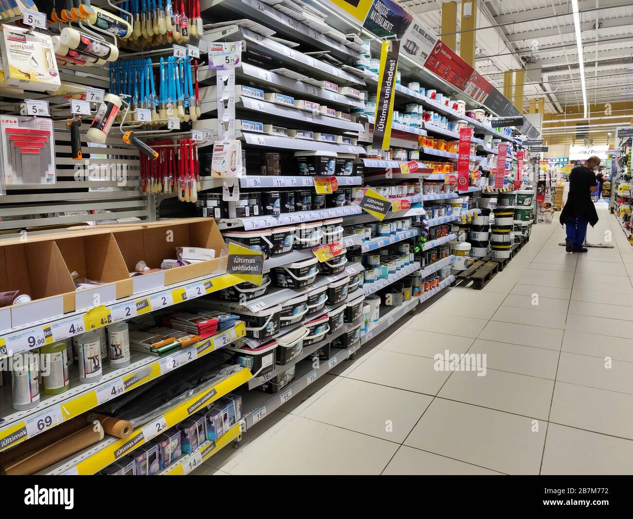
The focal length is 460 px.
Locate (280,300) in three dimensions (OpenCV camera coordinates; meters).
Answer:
(-0.21, 0.24, 2.70)

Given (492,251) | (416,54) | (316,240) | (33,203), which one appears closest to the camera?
(33,203)

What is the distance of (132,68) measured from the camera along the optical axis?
2.26 metres

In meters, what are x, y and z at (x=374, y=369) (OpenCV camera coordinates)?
(0.45, 0.85, 3.54)

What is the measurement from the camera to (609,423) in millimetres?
2734

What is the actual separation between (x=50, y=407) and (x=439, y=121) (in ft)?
16.8

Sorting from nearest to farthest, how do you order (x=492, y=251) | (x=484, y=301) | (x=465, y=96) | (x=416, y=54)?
(x=416, y=54)
(x=484, y=301)
(x=465, y=96)
(x=492, y=251)

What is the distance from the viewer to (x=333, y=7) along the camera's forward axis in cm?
318

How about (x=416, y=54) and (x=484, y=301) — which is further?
(x=484, y=301)

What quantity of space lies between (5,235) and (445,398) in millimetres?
2659

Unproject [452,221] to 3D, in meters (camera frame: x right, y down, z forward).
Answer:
(1.90, -0.53, 6.40)

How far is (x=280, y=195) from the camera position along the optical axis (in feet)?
9.02

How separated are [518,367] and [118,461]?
292cm

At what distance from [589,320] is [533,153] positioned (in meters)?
12.2

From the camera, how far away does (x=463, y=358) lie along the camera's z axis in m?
3.74

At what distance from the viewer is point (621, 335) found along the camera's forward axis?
423cm

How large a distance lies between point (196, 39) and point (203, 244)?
107 cm

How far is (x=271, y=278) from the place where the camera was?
117 inches

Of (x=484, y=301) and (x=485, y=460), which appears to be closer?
(x=485, y=460)

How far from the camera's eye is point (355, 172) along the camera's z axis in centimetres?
363

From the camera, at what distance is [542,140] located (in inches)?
526

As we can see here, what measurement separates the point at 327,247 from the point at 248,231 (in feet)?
2.55

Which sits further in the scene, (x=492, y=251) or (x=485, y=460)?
(x=492, y=251)
